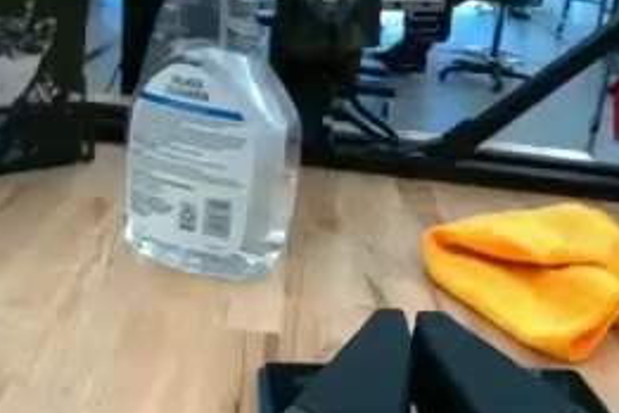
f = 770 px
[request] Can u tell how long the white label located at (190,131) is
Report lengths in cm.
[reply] That's around 11.4 cm.
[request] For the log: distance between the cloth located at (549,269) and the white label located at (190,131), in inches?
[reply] Roughly 10.6 in in a straight line.
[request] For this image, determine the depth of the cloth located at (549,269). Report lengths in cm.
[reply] That's 55.2 cm.
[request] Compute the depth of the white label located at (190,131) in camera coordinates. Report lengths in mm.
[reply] Its depth is about 460 mm.
